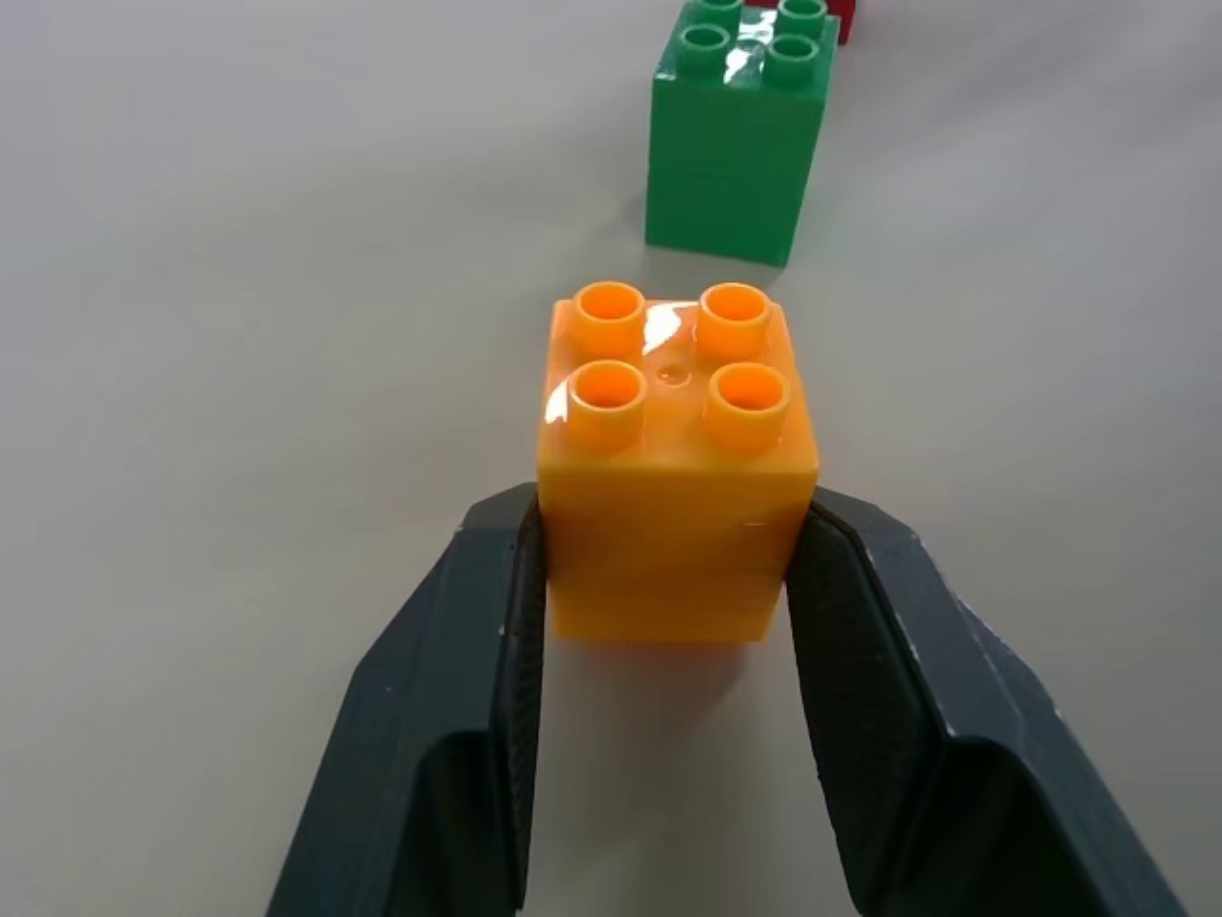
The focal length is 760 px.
What's the orange-yellow cube at x=676, y=438's width? (in centimetres) Reply in plain English.
From the image, the width of the orange-yellow cube at x=676, y=438 is estimated at 3.1 cm.
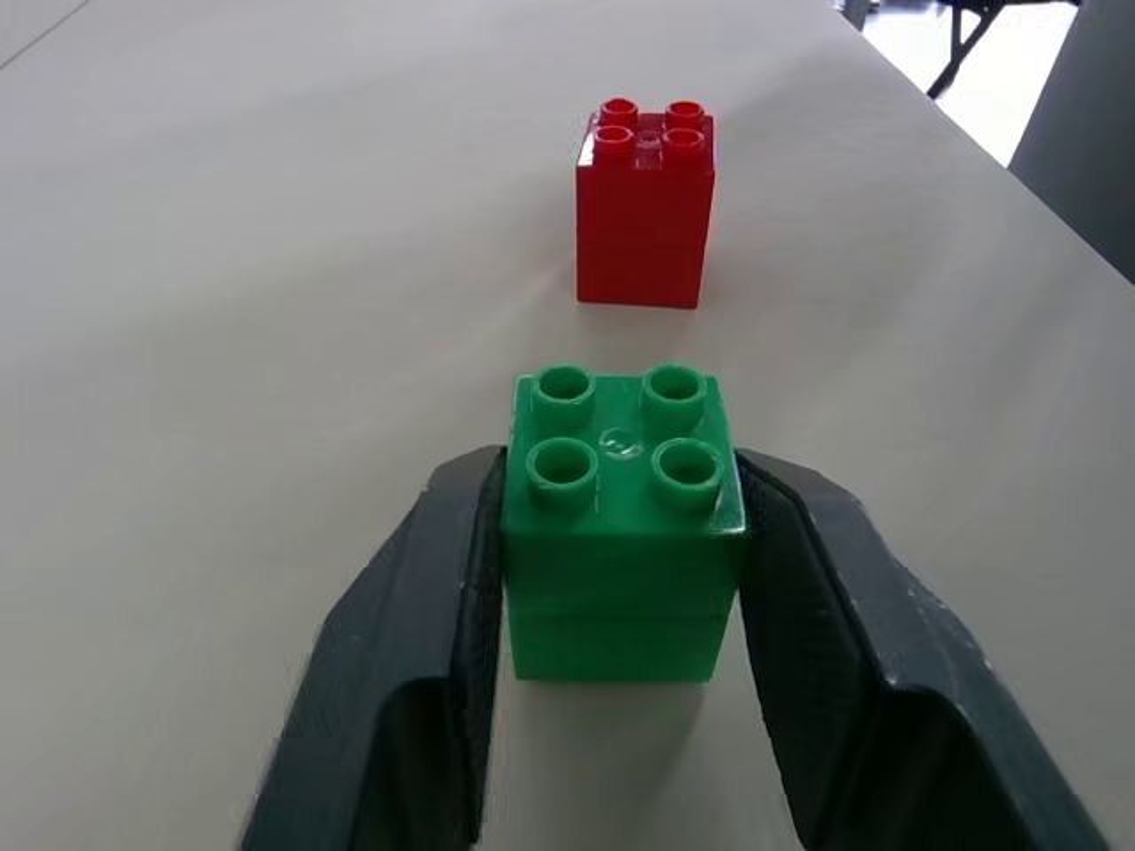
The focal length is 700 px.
What's the red cube at x=644, y=167's width? (in centimetres) Reply in plain English.
From the image, the width of the red cube at x=644, y=167 is estimated at 3.0 cm.
